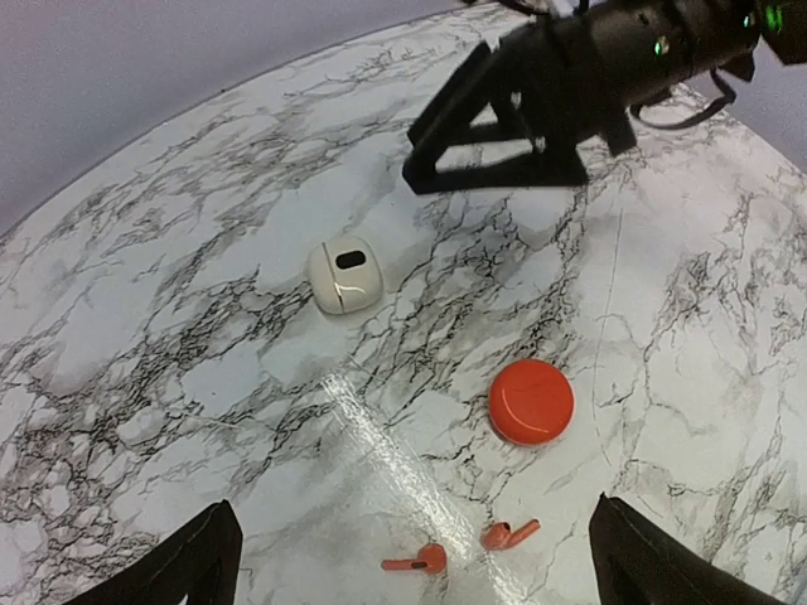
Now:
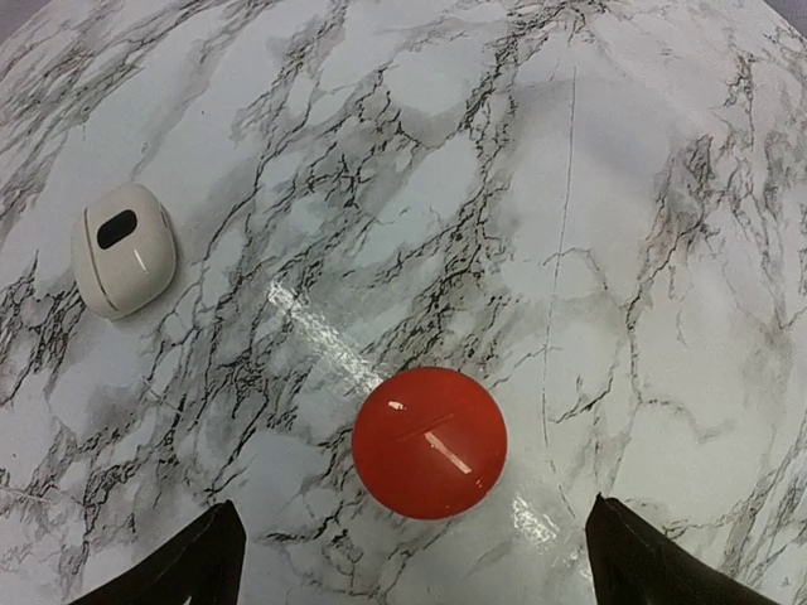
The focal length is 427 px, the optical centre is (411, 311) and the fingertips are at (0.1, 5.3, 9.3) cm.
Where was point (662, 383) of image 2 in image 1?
[665, 395]
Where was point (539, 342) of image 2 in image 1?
[591, 361]
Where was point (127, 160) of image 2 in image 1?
[337, 222]
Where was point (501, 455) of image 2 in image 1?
[569, 418]
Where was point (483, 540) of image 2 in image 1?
[555, 471]
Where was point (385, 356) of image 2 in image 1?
[506, 358]
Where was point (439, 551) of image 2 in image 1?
[528, 475]
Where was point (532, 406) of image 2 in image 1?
[586, 395]
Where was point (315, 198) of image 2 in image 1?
[468, 269]
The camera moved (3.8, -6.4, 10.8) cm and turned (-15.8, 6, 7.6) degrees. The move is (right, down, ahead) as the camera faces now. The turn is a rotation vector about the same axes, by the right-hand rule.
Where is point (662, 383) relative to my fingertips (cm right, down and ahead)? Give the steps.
In image 1: (665, 395)
Lens distortion: significant, but it mostly cancels in the depth
Without the rotation = (665, 395) rotated by (15.8, -6, -7.6) degrees = (607, 246)
Disparity in y = 246 - 383 = -137 px
Pixels from centre = 246 - 311 = -65 px
Depth = (focal length · move down - pixels from centre · move ahead) / disparity = (427 · (-6.4) - (-65) · 10.8) / (-137) = (-2732.8 - (-702)) / (-137) = -2030.8 / (-137) = 14.8 cm
Right of the camera ≈ 10.0 cm
Down from the camera ≈ 2.9 cm
Offset = (right, down, depth) - fingertips = (10.0, 2.9, 14.8) - (0.1, 5.3, 9.3) = (9.9, -2.4, 5.5) cm
Would the fingertips close on that exact spot? no
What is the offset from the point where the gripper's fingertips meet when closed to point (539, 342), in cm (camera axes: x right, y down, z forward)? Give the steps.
In image 1: (591, 361)
Lens distortion: small
Without the rotation = (591, 361) rotated by (15.8, -6, -7.6) degrees = (539, 222)
Disparity in y = 222 - 342 = -120 px
Pixels from centre = 222 - 311 = -89 px
Depth = (focal length · move down - pixels from centre · move ahead) / disparity = (427 · (-6.4) - (-89) · 10.8) / (-120) = (-2732.8 - (-961.2)) / (-120) = -1771.6 / (-120) = 14.8 cm
Right of the camera ≈ 4.6 cm
Down from the camera ≈ 1.1 cm
Offset = (right, down, depth) - fingertips = (4.6, 1.1, 14.8) - (0.1, 5.3, 9.3) = (4.5, -4.2, 5.5) cm
Would the fingertips close on that exact spot? no
